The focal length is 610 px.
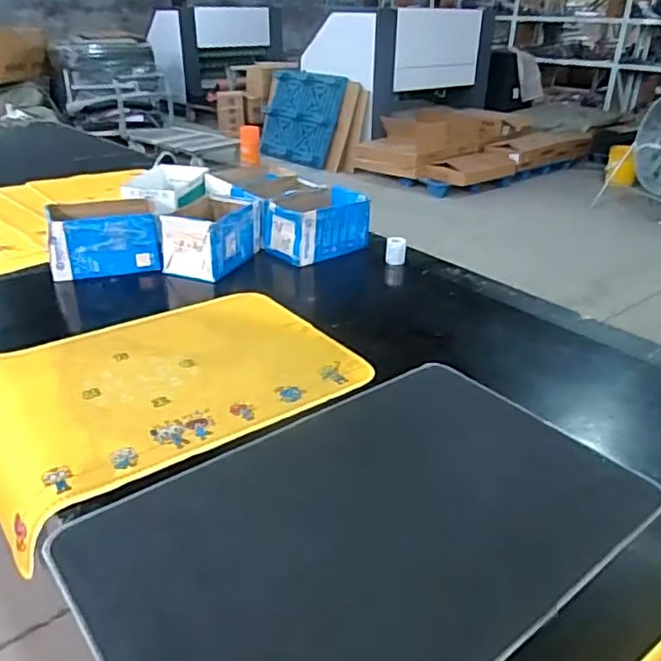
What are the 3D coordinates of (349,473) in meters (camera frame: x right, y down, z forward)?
(0.032, 0.247, 1.045)

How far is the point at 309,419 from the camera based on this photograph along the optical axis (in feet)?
3.513

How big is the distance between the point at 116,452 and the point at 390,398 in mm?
482

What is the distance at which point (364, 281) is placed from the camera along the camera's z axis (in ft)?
6.039

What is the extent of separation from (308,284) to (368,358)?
54.6 centimetres

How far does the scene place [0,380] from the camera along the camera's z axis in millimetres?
1177

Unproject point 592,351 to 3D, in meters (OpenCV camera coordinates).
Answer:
(0.604, 0.048, 1.399)

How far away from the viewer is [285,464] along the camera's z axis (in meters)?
1.014

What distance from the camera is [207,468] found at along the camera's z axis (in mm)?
944

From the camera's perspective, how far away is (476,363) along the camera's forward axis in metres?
1.287

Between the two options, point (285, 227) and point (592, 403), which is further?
point (285, 227)

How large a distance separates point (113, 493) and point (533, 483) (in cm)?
68.6

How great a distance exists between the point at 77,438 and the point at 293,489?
0.370m

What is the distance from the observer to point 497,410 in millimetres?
1117

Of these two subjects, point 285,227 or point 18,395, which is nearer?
point 18,395

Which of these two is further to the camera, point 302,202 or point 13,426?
point 302,202

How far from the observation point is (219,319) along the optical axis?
4.688 ft

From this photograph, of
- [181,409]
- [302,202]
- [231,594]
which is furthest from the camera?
[302,202]

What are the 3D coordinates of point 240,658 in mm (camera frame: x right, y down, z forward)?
(-102, 370, 685)

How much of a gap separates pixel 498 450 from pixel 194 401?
22.06 inches

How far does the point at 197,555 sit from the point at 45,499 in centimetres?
24.8

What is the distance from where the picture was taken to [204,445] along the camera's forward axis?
101.7 centimetres

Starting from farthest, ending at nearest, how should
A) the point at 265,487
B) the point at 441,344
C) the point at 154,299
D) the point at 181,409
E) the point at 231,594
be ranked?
the point at 154,299 → the point at 441,344 → the point at 181,409 → the point at 265,487 → the point at 231,594
